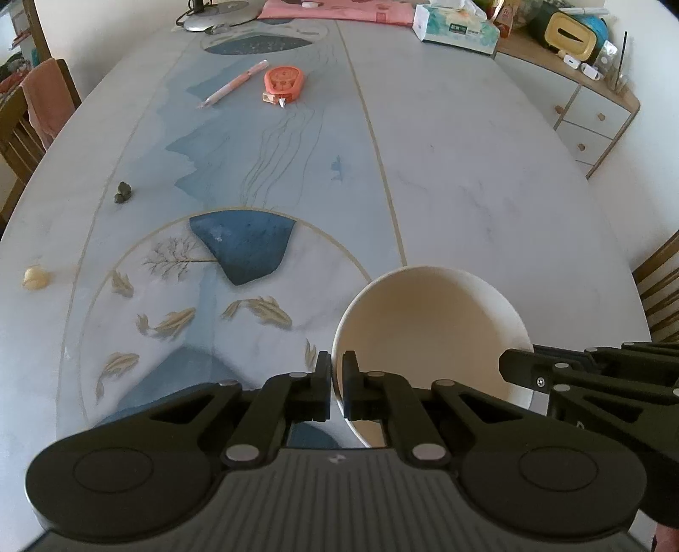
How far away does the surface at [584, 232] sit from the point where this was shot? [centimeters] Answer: Estimated at 28.4 cm.
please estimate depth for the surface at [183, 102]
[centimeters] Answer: Its depth is about 33.8 cm.
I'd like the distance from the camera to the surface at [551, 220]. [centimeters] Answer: I'd say 28.6 cm.
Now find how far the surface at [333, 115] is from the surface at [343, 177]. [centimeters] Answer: 10.4 cm
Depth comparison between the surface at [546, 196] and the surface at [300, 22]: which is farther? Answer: The surface at [300, 22] is further.
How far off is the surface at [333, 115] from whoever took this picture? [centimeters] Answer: Around 32.9 cm.
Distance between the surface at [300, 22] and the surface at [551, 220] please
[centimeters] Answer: I'd say 60.0 cm.
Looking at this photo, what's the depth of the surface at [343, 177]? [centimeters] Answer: The depth is 28.5 cm.
